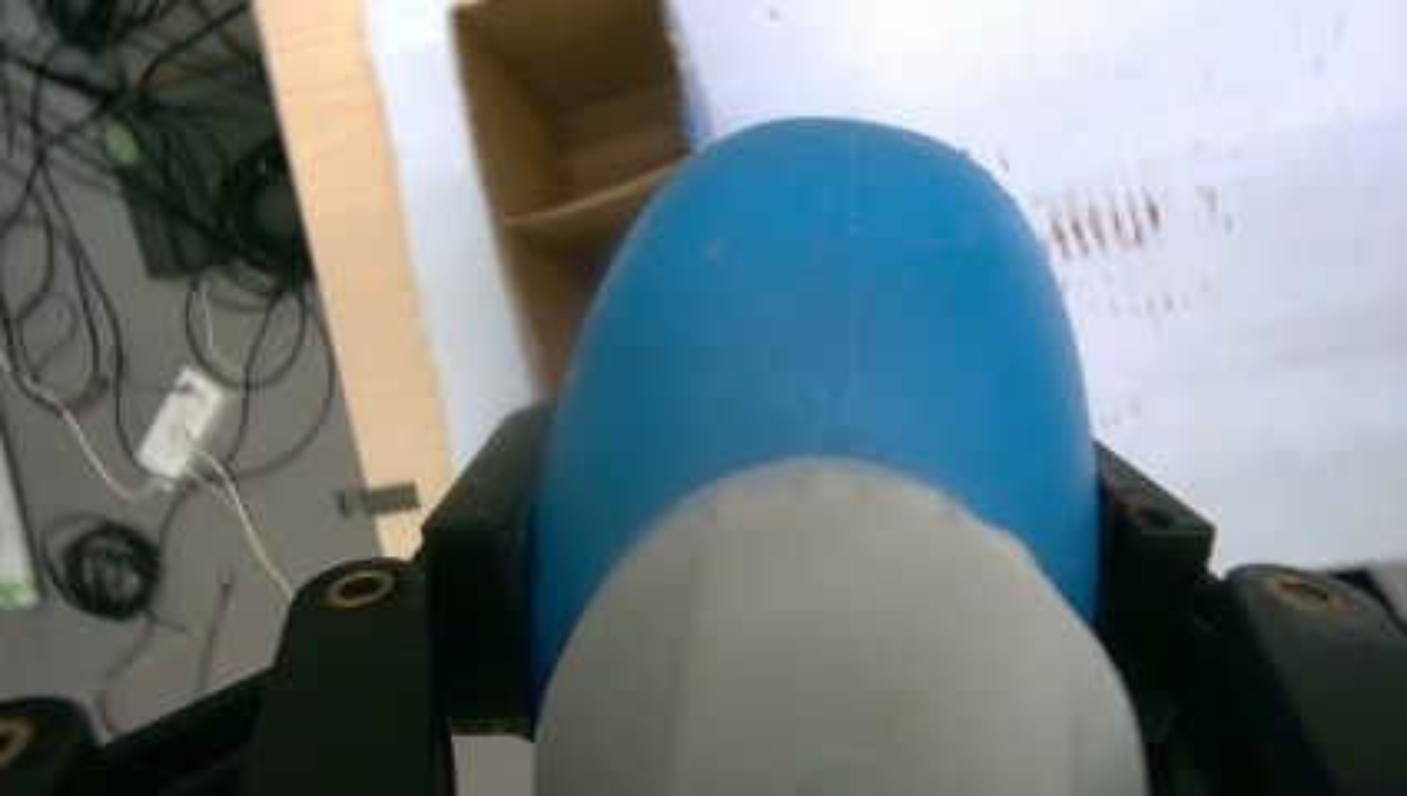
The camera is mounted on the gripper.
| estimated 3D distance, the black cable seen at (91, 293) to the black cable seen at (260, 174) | 0.425 m. |
